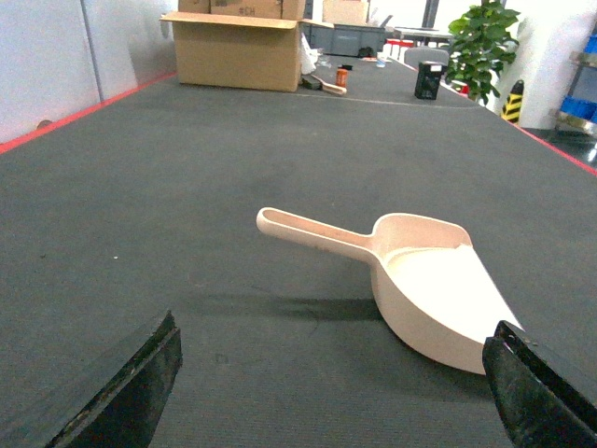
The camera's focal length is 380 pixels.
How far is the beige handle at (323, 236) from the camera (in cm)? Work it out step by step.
Real size: about 11.8 cm
Opposite edges: (256, 217), (369, 250)
Apparent size = sqrt((369 - 256)^2 + (250 - 217)^2) = 118 px
Depth = focal length * real size / apparent size = 380 * 11.8 / 118 = 38.0 cm
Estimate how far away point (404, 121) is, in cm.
117.5
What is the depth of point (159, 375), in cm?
9.0
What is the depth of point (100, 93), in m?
1.117
